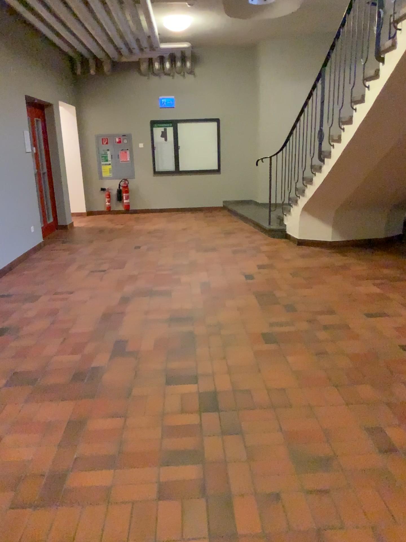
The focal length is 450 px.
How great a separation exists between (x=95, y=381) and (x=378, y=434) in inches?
65.1

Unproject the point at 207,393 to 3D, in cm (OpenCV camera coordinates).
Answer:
(3, 75, 264)

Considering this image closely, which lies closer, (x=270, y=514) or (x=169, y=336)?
(x=270, y=514)

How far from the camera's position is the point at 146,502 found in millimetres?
1848

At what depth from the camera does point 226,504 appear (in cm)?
182

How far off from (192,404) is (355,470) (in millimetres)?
920

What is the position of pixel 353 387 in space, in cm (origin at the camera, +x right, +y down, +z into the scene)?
(89, 72, 264)

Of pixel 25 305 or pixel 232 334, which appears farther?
pixel 25 305

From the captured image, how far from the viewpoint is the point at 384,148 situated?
176 inches

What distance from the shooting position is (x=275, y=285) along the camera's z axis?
4617 millimetres

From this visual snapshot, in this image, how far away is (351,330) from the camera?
11.3ft

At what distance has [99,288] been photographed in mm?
4750

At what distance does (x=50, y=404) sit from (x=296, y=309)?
2.21 meters

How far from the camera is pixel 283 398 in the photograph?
2561 millimetres

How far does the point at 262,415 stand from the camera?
94.7 inches

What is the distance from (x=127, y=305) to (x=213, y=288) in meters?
0.93

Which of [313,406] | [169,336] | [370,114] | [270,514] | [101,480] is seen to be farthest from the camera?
[370,114]

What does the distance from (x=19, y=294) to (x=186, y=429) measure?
2.92m

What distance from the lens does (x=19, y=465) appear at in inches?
82.0

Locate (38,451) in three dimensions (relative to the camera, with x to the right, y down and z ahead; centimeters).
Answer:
(-79, 90, 218)

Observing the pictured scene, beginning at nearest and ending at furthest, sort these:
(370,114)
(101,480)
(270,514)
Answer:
(270,514), (101,480), (370,114)

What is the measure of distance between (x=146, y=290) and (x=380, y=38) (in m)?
3.04

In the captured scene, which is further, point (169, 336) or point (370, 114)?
point (370, 114)
